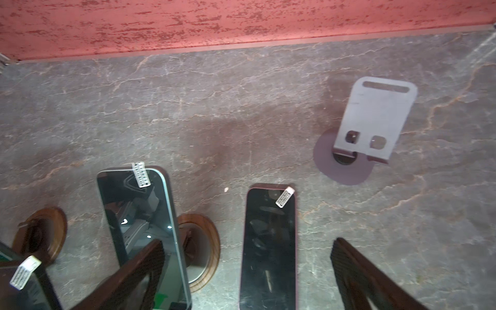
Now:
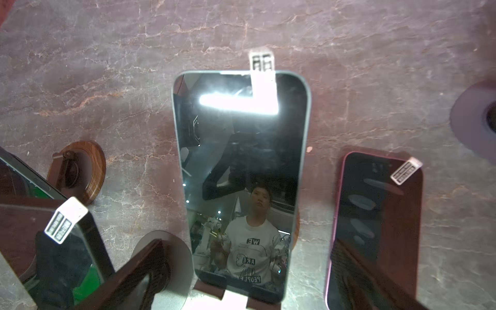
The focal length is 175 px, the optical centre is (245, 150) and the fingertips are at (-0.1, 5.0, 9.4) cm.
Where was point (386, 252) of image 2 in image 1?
[275, 259]
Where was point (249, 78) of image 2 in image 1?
[133, 172]
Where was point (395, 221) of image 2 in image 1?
[280, 235]
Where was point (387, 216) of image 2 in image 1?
[275, 232]
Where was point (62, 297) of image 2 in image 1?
out of view
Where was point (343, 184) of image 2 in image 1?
[246, 213]
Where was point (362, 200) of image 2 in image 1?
[259, 223]
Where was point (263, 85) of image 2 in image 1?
[140, 176]
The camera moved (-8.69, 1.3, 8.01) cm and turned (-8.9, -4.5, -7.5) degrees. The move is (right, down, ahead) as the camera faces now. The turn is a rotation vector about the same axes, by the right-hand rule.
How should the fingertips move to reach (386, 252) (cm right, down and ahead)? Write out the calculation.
Same point in image 1: (275, 259)
Lens distortion: small
Corrected for the turn = (275, 259) rotated by (8.9, 4.5, 7.5) degrees = (274, 229)
Disparity in x = 274 - 386 = -112 px
Pixels from centre = 274 - 245 = 29 px
Depth = (focal length * move right - pixels from centre * move ahead) / disparity = (175 * (-8.69) - 29 * 8.01) / (-112) = (-1520.75 - 232.29) / (-112) = -1753.04 / (-112) = 15.7 cm
Right of the camera ≈ 12.7 cm
Down from the camera ≈ 8.7 cm
From the fingertips = (right, down, depth) - fingertips = (12.7, 8.7, 15.7) - (-0.1, 5.0, 9.4) = (12.8, 3.7, 6.3) cm
Would the fingertips close on that exact spot? no
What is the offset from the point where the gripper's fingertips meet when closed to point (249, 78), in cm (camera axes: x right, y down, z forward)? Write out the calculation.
Same point in image 1: (133, 172)
Lens distortion: small
Corrected for the turn = (133, 172) rotated by (8.9, 4.5, 7.5) degrees = (152, 131)
Disparity in x = 152 - 249 = -97 px
Pixels from centre = 152 - 245 = -93 px
Depth = (focal length * move right - pixels from centre * move ahead) / disparity = (175 * (-8.69) - (-93) * 8.01) / (-97) = (-1520.75 - (-744.93)) / (-97) = -775.82 / (-97) = 8.0 cm
Right of the camera ≈ 0.2 cm
Down from the camera ≈ -3.1 cm
From the fingertips = (right, down, depth) - fingertips = (0.2, -3.1, 8.0) - (-0.1, 5.0, 9.4) = (0.3, -8.1, -1.4) cm
Would the fingertips close on that exact spot? no
